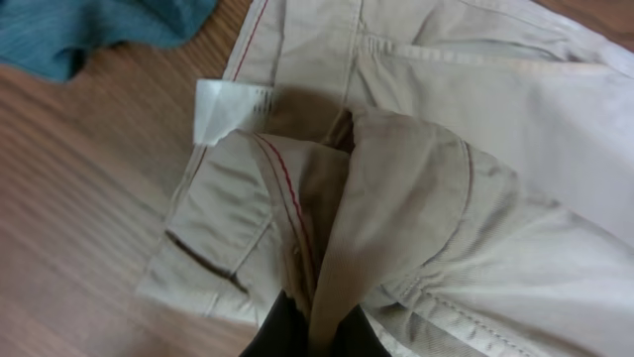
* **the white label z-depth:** 185 mm.
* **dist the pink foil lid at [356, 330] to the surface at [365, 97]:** No pink foil lid in this image.
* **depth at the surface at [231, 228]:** 197 mm.
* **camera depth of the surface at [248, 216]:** 194 mm.
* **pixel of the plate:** Not found.
